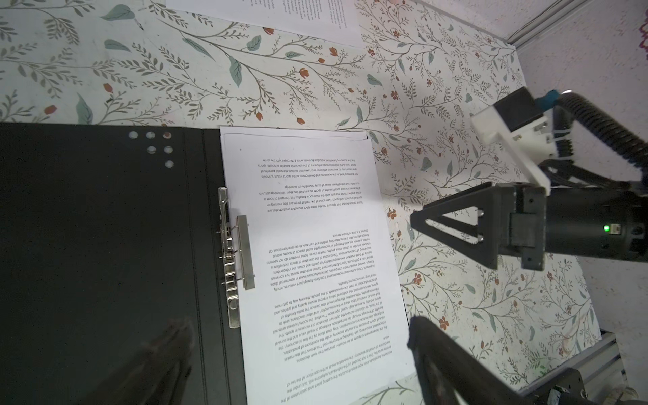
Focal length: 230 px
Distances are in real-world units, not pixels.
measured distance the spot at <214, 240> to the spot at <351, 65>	12.9 inches.
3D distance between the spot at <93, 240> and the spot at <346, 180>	10.8 inches.
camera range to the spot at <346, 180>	12.4 inches.
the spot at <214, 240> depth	9.3 inches.
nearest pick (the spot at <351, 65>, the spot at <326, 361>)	The spot at <326, 361>.
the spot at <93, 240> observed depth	7.8 inches.
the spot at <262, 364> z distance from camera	9.0 inches.
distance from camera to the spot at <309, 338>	9.9 inches.
